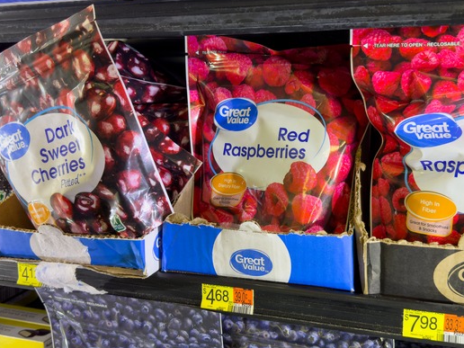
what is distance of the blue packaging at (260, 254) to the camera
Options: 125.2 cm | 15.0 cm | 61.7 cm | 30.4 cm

61.7 cm

